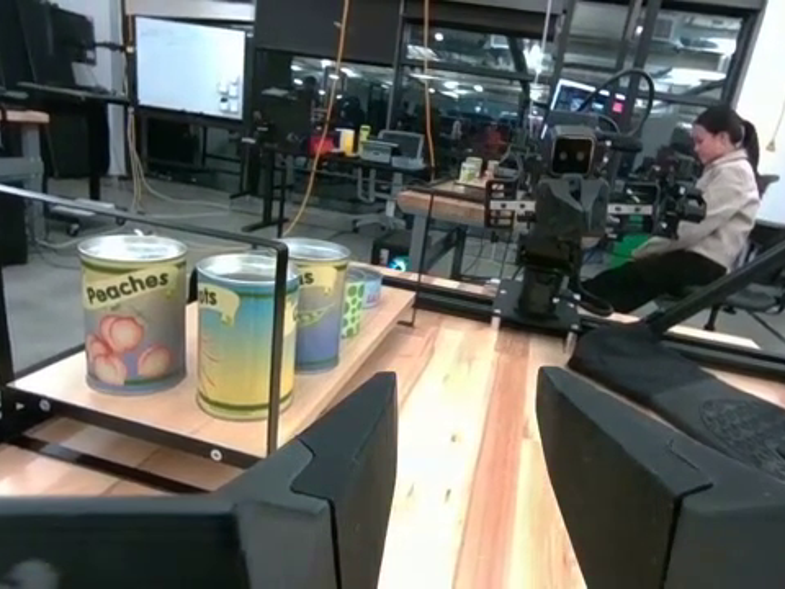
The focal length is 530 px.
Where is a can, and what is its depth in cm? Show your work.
Pixel: (134, 264)
Edges: (132, 236), (132, 393)
Apparent size = 393 - 236 = 157 px
Real size ≈ 11.1 cm
Distance = focal length × real size / apparent size = 530 × 11.1 / 157 = 37.5 cm
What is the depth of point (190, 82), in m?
3.06
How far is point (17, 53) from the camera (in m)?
2.88
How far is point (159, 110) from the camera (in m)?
3.13
